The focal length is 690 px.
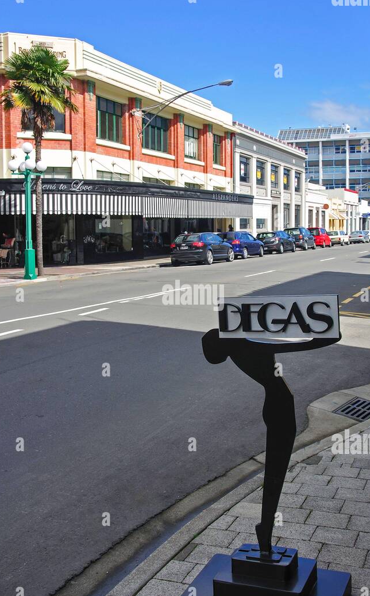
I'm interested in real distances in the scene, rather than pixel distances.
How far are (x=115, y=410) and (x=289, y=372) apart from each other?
3010 millimetres

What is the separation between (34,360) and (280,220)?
55924mm

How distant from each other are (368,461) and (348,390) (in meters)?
2.85

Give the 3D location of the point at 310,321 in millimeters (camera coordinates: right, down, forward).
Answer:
(611, 115, 3325)

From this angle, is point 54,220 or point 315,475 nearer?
point 315,475

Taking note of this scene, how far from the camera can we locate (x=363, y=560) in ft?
12.7

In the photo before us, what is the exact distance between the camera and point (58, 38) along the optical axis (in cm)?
3230

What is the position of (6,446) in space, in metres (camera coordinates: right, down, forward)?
(-1.61, 1.33, 6.12)

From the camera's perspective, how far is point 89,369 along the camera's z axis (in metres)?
9.13

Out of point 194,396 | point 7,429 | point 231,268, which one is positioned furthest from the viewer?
point 231,268

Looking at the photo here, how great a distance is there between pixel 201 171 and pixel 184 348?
37275 mm

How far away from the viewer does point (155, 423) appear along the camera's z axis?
6.91 m

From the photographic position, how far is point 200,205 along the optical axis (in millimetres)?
40995

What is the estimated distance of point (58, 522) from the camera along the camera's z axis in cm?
470

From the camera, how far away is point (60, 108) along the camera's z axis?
25.7 metres

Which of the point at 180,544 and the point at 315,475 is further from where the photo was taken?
the point at 315,475

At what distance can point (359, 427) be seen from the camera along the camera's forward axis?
6.73 m

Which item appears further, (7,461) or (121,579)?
(7,461)

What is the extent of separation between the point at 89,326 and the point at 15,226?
21.1m

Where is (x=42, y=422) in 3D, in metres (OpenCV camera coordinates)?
(-1.42, 1.25, 6.83)

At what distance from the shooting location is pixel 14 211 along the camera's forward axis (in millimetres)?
29160

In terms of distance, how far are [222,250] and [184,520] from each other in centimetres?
2977

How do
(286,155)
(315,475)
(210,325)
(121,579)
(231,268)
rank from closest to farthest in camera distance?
(121,579), (315,475), (210,325), (231,268), (286,155)
